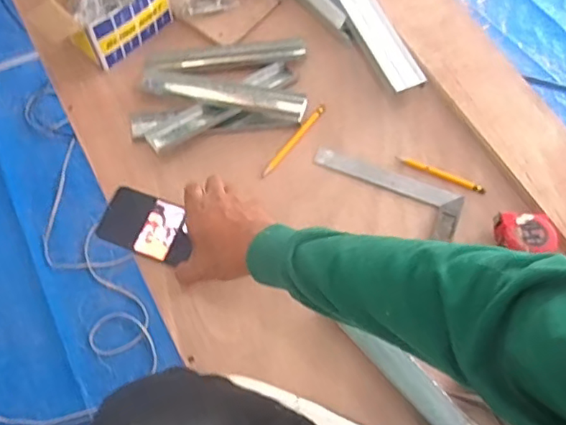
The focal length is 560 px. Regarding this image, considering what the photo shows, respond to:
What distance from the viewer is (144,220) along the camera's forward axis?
2.261 ft

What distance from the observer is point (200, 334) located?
2.122 ft

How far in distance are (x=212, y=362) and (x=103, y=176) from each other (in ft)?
0.93

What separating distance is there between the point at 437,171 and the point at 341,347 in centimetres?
26.6

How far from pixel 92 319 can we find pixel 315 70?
852 mm

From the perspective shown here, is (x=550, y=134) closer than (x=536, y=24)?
Yes

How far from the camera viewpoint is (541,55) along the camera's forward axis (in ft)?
5.45

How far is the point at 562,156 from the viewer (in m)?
0.72

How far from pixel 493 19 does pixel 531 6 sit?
0.403 ft

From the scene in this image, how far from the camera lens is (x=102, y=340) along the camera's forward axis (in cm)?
130.2

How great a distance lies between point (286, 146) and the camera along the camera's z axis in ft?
2.44

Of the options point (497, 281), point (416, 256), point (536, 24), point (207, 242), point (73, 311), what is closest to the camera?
point (497, 281)

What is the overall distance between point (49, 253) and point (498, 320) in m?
1.22

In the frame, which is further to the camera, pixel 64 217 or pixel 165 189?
pixel 64 217

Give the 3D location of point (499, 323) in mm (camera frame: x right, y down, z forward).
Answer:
(145, 74, 376)

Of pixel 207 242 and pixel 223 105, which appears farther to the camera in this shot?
pixel 223 105

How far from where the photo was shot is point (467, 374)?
0.39 m

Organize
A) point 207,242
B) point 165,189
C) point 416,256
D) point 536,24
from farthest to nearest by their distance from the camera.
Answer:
point 536,24 > point 165,189 > point 207,242 > point 416,256

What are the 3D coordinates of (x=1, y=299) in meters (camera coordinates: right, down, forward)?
(-0.663, 0.206, 1.323)

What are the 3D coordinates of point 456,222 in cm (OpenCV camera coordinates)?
(22.1, 1.3, 71.4)

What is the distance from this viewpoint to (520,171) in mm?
729

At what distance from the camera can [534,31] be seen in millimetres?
1681

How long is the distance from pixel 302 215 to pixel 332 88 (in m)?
0.20
